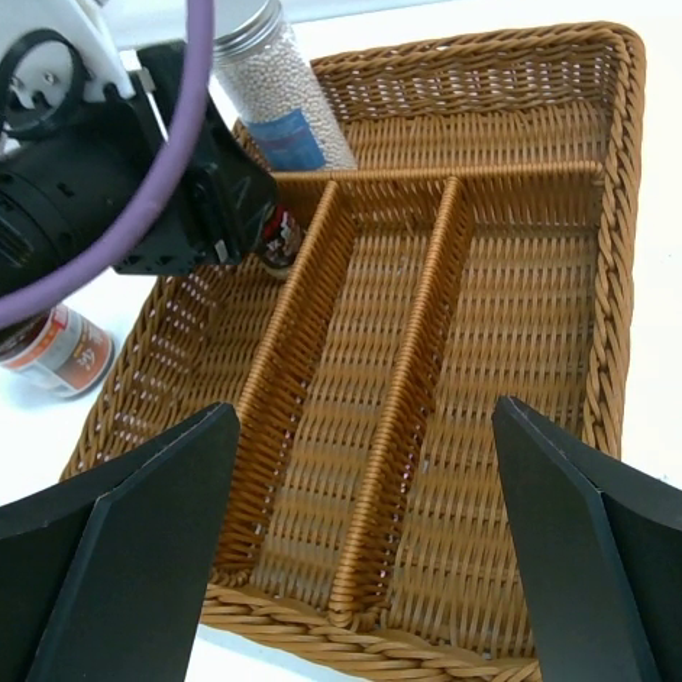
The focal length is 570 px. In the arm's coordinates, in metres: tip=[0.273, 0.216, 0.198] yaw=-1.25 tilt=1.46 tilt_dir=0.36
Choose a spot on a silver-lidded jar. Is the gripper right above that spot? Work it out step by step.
Silver-lidded jar: pixel (262, 73)
Where the gripper would land: (485, 552)
Offset right in the picture ≈ -0.082 m
Offset up in the picture ≈ 0.257 m
Picture right, in the arm's axes = (cos(yaw), sin(yaw)) = (cos(-1.25), sin(-1.25)) = (0.315, -0.949)
Picture up, in the arm's axes = (-sin(yaw), cos(yaw)) = (0.949, 0.315)
Move = offset right · picture right + offset up · picture up = -0.082 · (0.315, -0.949) + 0.257 · (0.949, 0.315) = (0.218, 0.159) m
Target = tip + move = (0.273, 0.216) + (0.218, 0.159) = (0.491, 0.375) m
Length of the move = √(0.218² + 0.159²) = 0.270 m
Lined up (within 0.02 m)? 0.270 ≥ 0.02, so no
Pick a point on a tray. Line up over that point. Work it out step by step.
Tray: pixel (459, 280)
Where the gripper would land: (485, 552)
Offset right in the picture ≈ 0.004 m
Offset up in the picture ≈ 0.163 m
Picture right, in the arm's axes = (cos(yaw), sin(yaw)) = (cos(-1.25), sin(-1.25)) = (0.315, -0.949)
Picture up, in the arm's axes = (-sin(yaw), cos(yaw)) = (0.949, 0.315)
Move = offset right · picture right + offset up · picture up = 0.004 · (0.315, -0.949) + 0.163 · (0.949, 0.315) = (0.156, 0.048) m
Target = tip + move = (0.273, 0.216) + (0.156, 0.048) = (0.429, 0.264) m
Length of the move = √(0.156² + 0.048²) = 0.163 m
Lined up before the move (within 0.02 m)? 0.163 ≥ 0.02, so no
